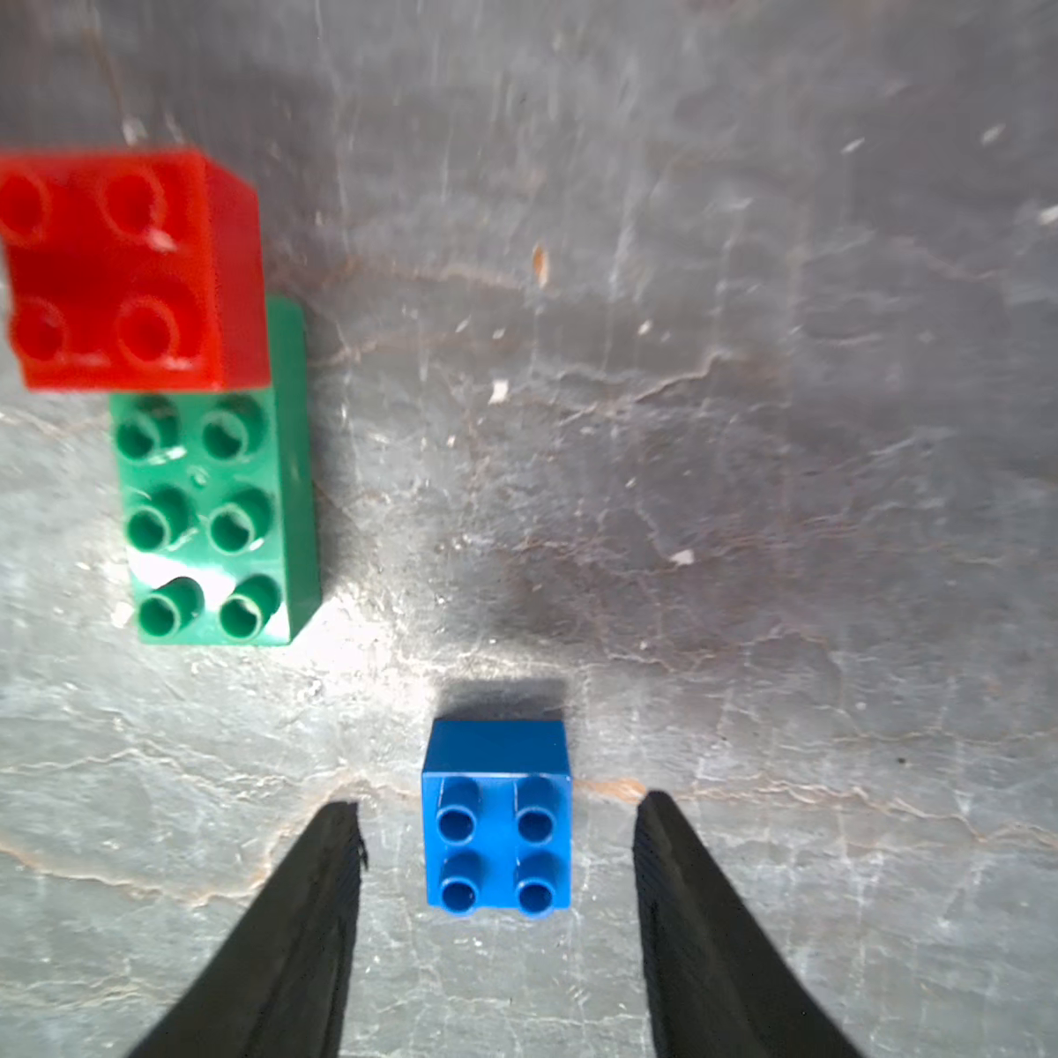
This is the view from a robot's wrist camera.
the small blue square plastic brick located at x=495, y=769 width:
3.1 cm
